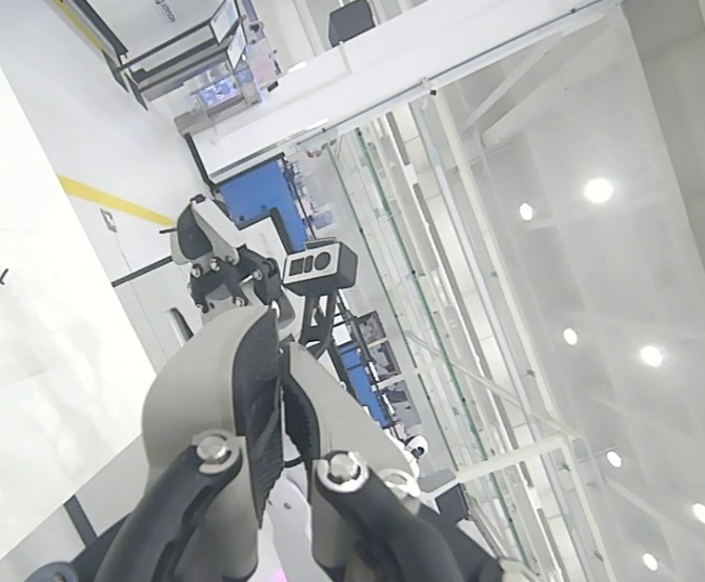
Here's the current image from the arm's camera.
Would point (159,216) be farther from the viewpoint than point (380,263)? no
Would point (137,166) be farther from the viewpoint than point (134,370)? yes
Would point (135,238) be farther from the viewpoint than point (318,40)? no
